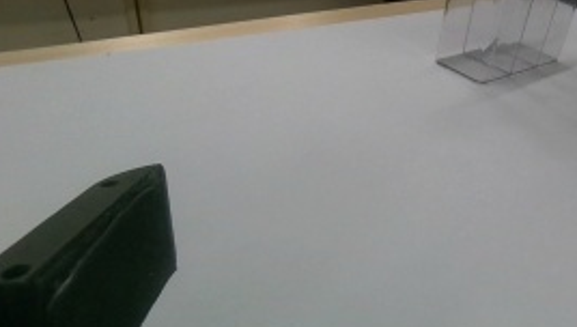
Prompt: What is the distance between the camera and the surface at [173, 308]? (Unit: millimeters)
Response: Maybe 196 millimeters.

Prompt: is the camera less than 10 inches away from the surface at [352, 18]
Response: no

